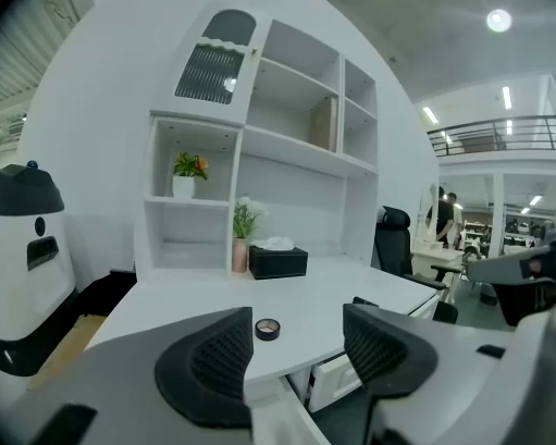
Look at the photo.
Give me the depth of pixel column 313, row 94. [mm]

647 millimeters.

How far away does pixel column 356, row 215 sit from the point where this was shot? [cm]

88.7 centimeters.

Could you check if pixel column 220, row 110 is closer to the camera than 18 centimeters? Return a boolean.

False

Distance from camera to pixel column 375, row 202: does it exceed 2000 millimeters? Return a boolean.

False

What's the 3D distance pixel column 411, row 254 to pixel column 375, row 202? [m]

1.136 meters.

